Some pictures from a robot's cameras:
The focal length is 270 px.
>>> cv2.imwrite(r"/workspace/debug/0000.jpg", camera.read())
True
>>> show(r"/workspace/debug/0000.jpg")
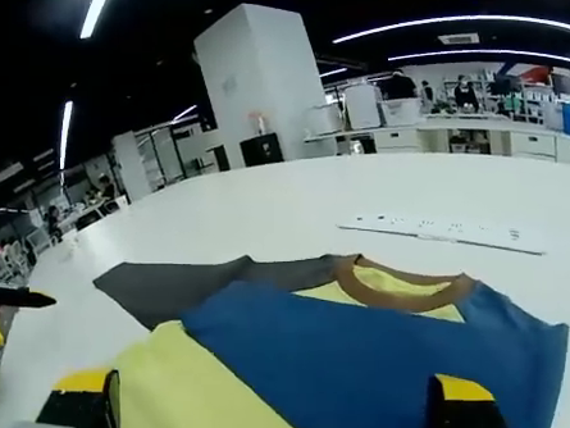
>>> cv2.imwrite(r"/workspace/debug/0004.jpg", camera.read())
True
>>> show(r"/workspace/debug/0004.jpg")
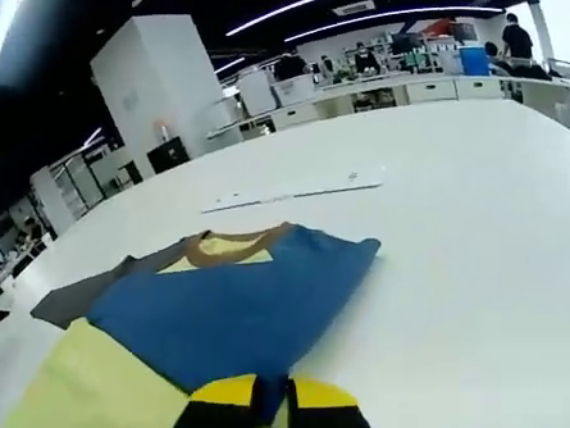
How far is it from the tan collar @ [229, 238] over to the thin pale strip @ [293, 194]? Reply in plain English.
The Euclidean distance from the tan collar @ [229, 238] to the thin pale strip @ [293, 194] measures 115 mm.
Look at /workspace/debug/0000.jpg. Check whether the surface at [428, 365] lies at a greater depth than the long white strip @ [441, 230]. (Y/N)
N
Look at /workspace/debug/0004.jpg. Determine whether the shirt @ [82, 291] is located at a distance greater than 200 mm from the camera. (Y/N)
Y
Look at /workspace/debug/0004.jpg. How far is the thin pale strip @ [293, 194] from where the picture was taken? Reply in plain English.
The range from the camera to the thin pale strip @ [293, 194] is 375 mm.
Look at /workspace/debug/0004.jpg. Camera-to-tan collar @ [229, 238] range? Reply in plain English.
The tan collar @ [229, 238] has a depth from the camera of 312 mm.
